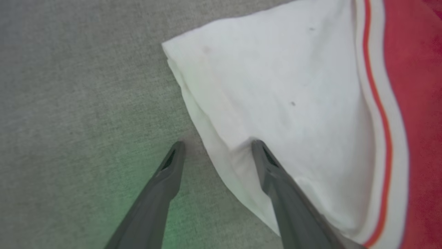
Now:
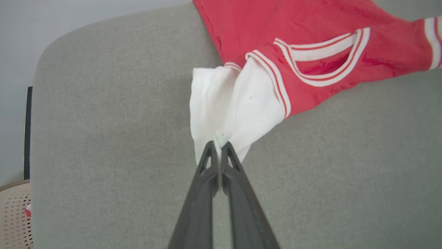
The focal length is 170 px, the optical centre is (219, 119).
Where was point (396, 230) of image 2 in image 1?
out of view
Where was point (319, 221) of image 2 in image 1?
out of view
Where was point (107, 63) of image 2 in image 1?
out of view
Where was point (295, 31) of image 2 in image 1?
out of view
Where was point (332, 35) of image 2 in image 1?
out of view
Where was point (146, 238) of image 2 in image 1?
out of view
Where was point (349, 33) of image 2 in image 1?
out of view
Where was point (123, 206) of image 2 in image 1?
out of view
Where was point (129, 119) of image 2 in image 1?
out of view
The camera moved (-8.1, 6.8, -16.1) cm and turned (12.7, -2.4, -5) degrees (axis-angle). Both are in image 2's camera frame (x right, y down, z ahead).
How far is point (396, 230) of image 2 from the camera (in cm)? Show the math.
Match in image 1: out of view, so can't triangulate
Depth ≈ 23.6 cm
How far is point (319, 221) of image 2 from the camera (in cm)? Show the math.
Match in image 1: out of view, so can't triangulate
Depth ≈ 23.5 cm
